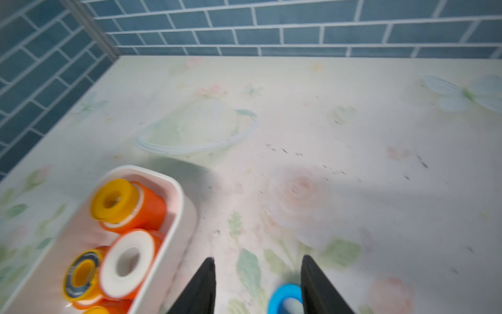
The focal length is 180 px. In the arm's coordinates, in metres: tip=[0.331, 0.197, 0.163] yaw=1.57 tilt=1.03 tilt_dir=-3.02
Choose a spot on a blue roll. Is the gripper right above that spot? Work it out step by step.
Blue roll: pixel (284, 296)
Where the gripper would land: (279, 273)
Error right in the image ≈ 0.005 m
Error up in the image ≈ -0.021 m
Image right, in the arm's axes = (cos(yaw), sin(yaw)) = (cos(1.57), sin(1.57)) = (0.001, 1.000)
Image up, in the arm's axes = (-sin(yaw), cos(yaw)) = (-1.000, 0.001)
Move = error right * image right + error up * image up = 0.005 * (0.001, 1.000) + (-0.021) * (-1.000, 0.001) = (0.021, 0.005) m
Goal = tip + move = (0.331, 0.197) + (0.021, 0.005) = (0.352, 0.202) m
Length of the move = sqrt(0.021^2 + 0.005^2) = 0.022 m
Lined up (within 0.02 m)? 0.022 >= 0.02, so no
